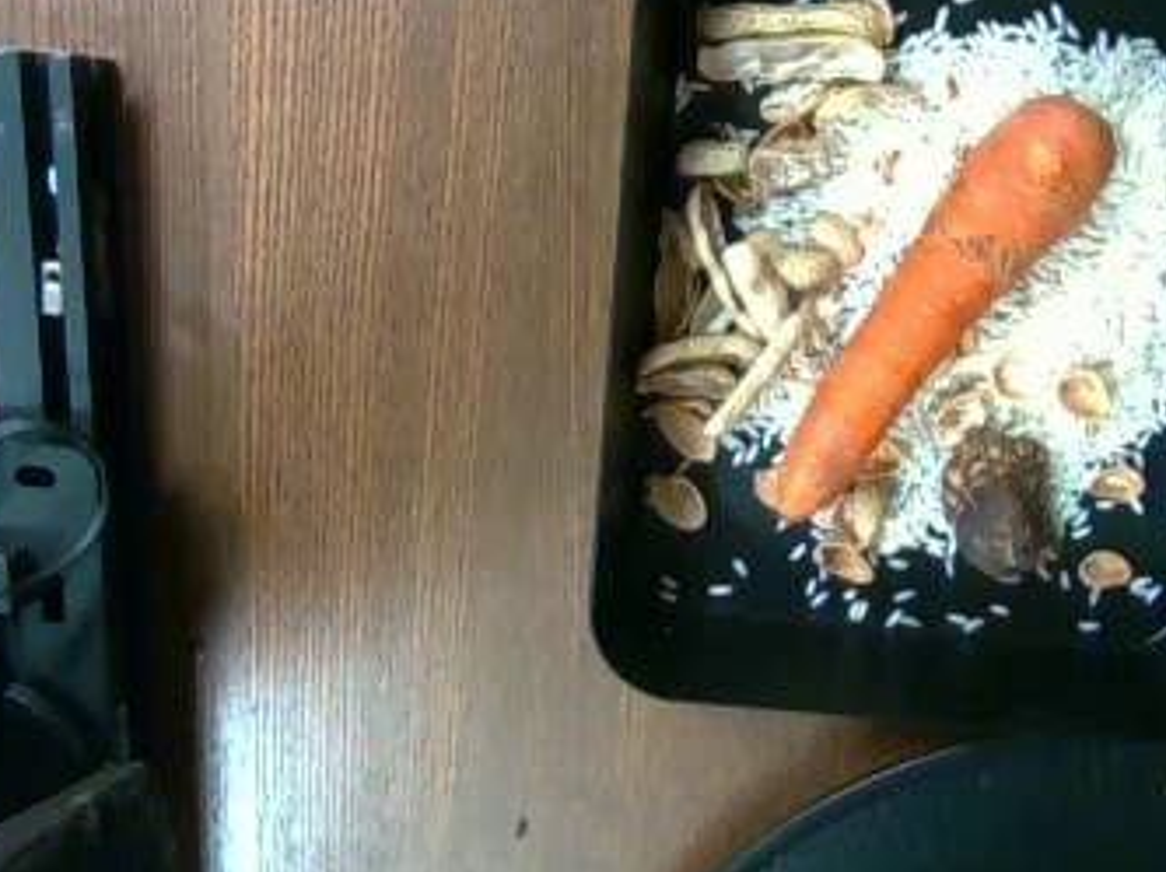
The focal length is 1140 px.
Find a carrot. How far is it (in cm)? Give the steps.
Pixel: (943, 295)
Edges: (760, 489), (1090, 113)
Size in pixels = sqrt((1090 - 760)^2 + (489 - 113)^2) = 500 px
Actual size: about 13.2 cm
Distance = focal length * actual size / size in pixels = 1140 * 13.2 / 500 = 30.1 cm
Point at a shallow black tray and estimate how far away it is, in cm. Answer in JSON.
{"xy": [635, 453], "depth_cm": 33.2}
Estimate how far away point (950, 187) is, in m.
0.302
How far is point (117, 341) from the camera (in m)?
0.318
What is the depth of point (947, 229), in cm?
29.5
